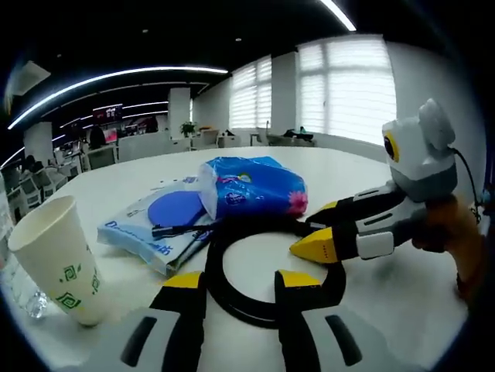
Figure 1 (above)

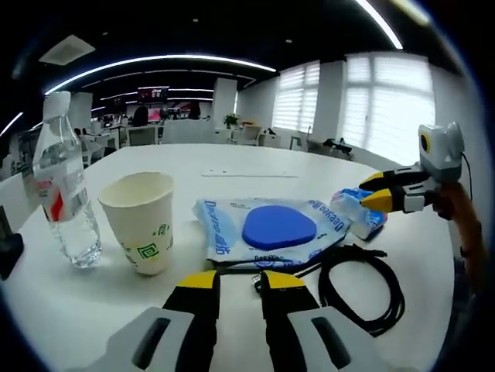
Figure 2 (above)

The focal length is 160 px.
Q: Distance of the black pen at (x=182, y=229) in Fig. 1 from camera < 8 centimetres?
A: No.
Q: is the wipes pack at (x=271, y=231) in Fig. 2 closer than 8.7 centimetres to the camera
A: No.
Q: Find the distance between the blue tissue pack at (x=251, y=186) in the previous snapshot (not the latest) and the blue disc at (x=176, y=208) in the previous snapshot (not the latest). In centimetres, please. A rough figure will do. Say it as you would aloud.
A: Ten centimetres.
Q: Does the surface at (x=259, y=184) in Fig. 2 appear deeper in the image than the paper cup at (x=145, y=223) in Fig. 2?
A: Yes.
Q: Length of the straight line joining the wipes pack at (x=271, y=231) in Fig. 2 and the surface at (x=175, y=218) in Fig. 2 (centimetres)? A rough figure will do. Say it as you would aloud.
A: Fourteen centimetres.
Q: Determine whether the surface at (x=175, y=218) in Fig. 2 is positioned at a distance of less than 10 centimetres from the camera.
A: No.
